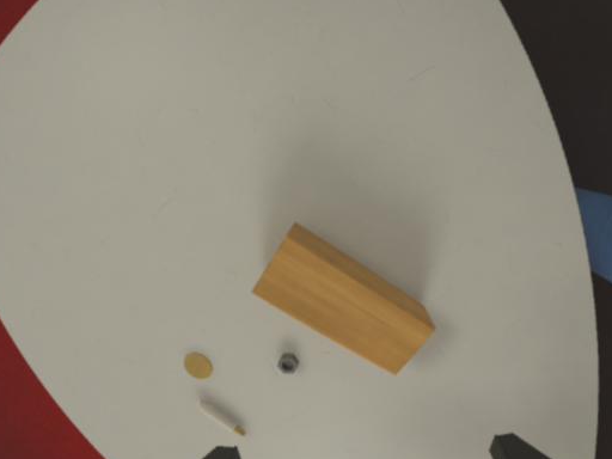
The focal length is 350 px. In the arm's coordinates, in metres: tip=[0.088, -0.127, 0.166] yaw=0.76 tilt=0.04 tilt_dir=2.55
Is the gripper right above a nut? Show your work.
Nut: pixel (285, 366)
Spot straight below the gripper: (358, 340)
Offset right in the image ~ -0.050 m
Offset up in the image ~ -0.039 m
Image right, in the arm's axes = (cos(yaw), sin(yaw)) = (cos(0.76), sin(0.76)) = (0.725, 0.689)
Image up, in the arm's axes = (-sin(yaw), cos(yaw)) = (-0.689, 0.725)
Move = offset right * image right + offset up * image up = -0.050 * (0.725, 0.689) + (-0.039) * (-0.689, 0.725) = (-0.009, -0.063) m
New position = tip + move = (0.088, -0.127) + (-0.009, -0.063) = (0.079, -0.190) m
Length of the move = sqrt((-0.009)**2 + (-0.063)**2) = 0.064 m
Lined up (within 0.02 m)? 0.064 >= 0.02, so no
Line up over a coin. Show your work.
Coin: pixel (197, 366)
Spot straight below the gripper: (358, 340)
Offset right in the image ~ -0.118 m
Offset up in the image ~ -0.043 m
Image right, in the arm's axes = (cos(yaw), sin(yaw)) = (cos(0.76), sin(0.76)) = (0.725, 0.689)
Image up, in the arm's axes = (-sin(yaw), cos(yaw)) = (-0.689, 0.725)
Move = offset right * image right + offset up * image up = -0.118 * (0.725, 0.689) + (-0.043) * (-0.689, 0.725) = (-0.056, -0.112) m
New position = tip + move = (0.088, -0.127) + (-0.056, -0.112) = (0.032, -0.239) m
Length of the move = sqrt((-0.056)**2 + (-0.112)**2) = 0.125 m
Lined up before the move (within 0.02 m)? 0.125 >= 0.02, so no
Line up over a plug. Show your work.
Plug: pixel (220, 417)
Spot straight below the gripper: (358, 340)
Offset right in the image ~ -0.107 m
Offset up in the image ~ -0.088 m
Image right, in the arm's axes = (cos(yaw), sin(yaw)) = (cos(0.76), sin(0.76)) = (0.725, 0.689)
Image up, in the arm's axes = (-sin(yaw), cos(yaw)) = (-0.689, 0.725)
Move = offset right * image right + offset up * image up = -0.107 * (0.725, 0.689) + (-0.088) * (-0.689, 0.725) = (-0.017, -0.138) m
New position = tip + move = (0.088, -0.127) + (-0.017, -0.138) = (0.071, -0.265) m
Length of the move = sqrt((-0.017)**2 + (-0.138)**2) = 0.139 m
Lined up before the move (within 0.02 m)? 0.139 >= 0.02, so no
